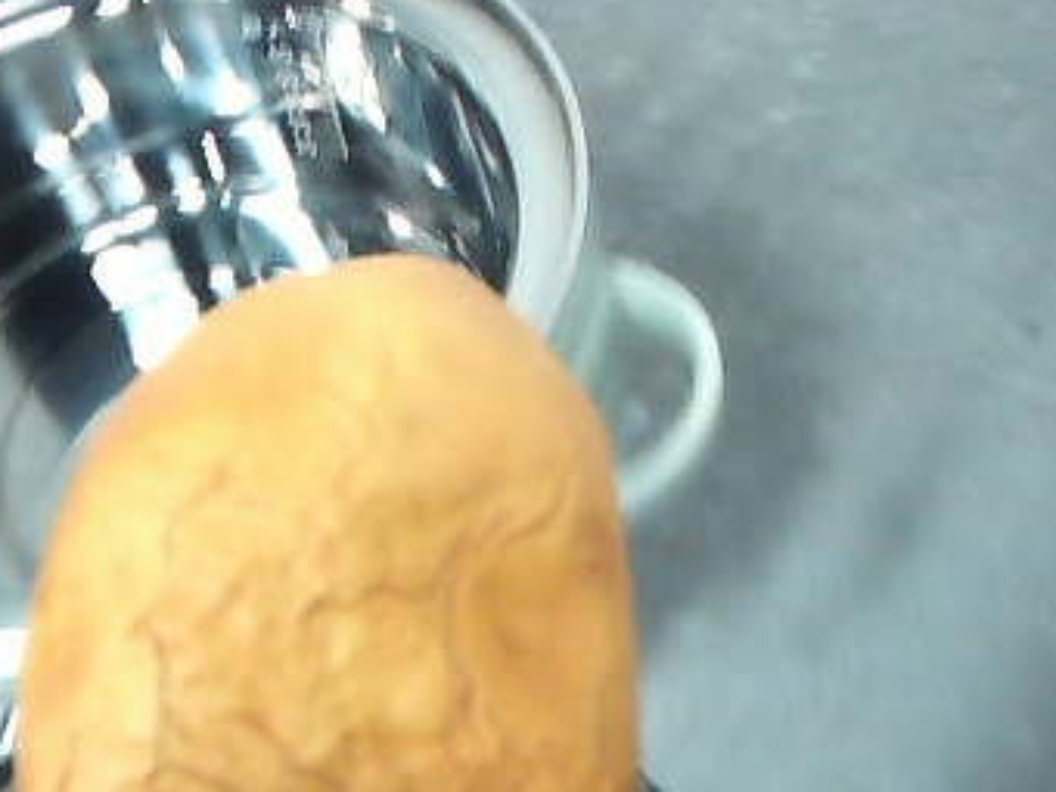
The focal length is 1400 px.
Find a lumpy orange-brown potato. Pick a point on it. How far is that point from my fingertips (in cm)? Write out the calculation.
Where the fingertips would meet: at (331, 790), depth ≈ 13.4 cm
Lumpy orange-brown potato: at (330, 709), depth ≈ 9.3 cm
Forward = object depth - fingertip depth = 9.3 - 13.4 = -4.1 cm
Right of the fingertips ≈ 0.0 cm
Down from the fingertips ≈ -1.3 cm
Straight-line distance = sqrt(forward^2 + right^2 + down^2) = sqrt((-4.1)^2 + 0.0^2 + (-1.3)^2) = 4.3 cm
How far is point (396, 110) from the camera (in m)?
0.39
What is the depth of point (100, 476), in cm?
10.5
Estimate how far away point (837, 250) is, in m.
0.46
